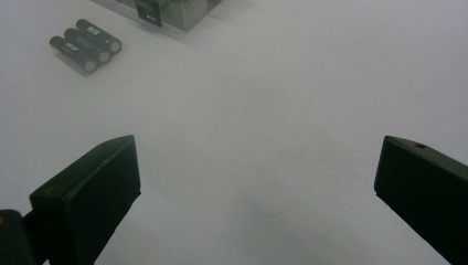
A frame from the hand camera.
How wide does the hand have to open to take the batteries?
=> It's about 4.9 cm across.
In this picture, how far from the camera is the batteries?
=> I'd say 20.7 cm.
